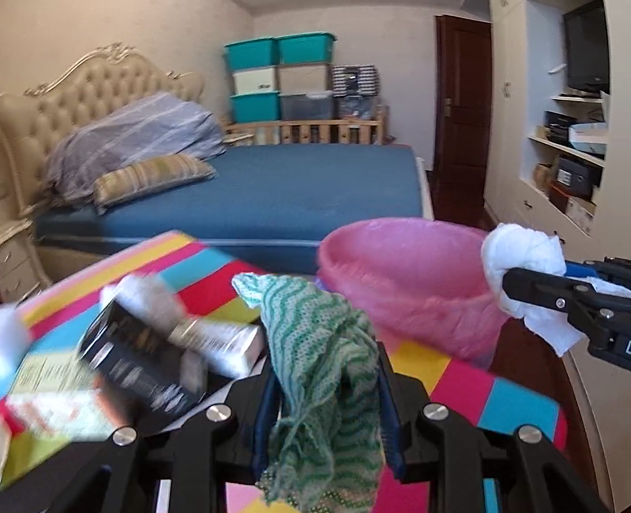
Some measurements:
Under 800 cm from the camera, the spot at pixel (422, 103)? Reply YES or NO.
YES
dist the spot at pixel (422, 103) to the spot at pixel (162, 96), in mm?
I'd say 2911 mm.
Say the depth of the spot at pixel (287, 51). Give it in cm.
About 280.9 cm.
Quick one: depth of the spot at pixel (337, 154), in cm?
Its depth is about 177.8 cm.
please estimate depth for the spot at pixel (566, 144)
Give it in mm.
Depth: 1204 mm.
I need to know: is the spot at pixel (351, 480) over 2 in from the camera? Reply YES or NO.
YES
